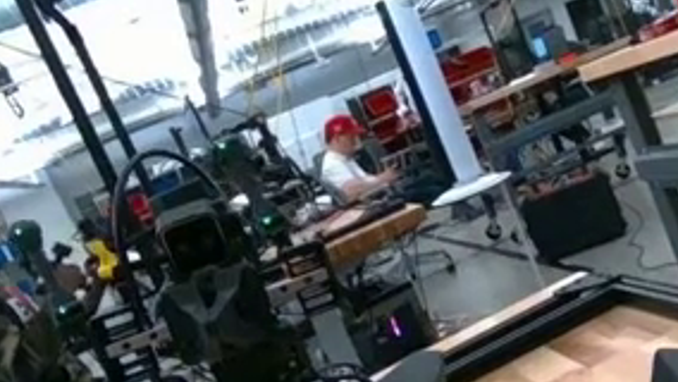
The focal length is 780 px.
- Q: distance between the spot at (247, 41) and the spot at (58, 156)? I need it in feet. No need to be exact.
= 5
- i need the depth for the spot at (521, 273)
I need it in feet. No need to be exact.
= 14
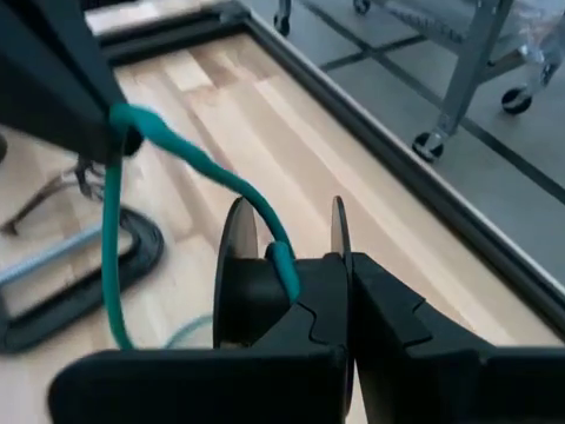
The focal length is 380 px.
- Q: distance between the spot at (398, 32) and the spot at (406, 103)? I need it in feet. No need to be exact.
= 2
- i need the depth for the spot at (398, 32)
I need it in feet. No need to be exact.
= 7
